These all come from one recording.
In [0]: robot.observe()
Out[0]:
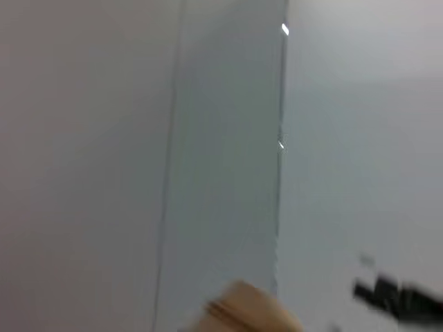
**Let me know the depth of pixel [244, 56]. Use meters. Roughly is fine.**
0.84 meters.

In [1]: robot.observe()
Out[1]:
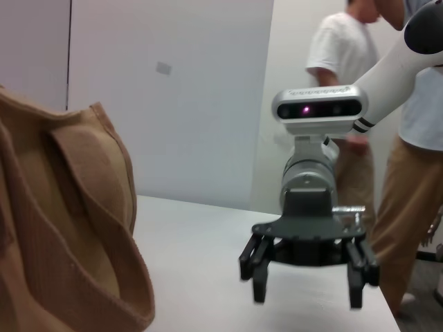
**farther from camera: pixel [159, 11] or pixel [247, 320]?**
Pixel [159, 11].

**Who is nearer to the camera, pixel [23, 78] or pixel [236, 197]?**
Pixel [23, 78].

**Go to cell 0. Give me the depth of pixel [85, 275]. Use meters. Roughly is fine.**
0.51 meters.

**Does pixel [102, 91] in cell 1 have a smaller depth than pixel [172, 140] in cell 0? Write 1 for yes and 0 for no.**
0

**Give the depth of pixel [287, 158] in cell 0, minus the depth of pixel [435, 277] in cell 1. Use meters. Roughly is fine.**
-1.25 meters.

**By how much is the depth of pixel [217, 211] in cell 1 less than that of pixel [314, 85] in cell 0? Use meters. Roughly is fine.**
0.18 meters.

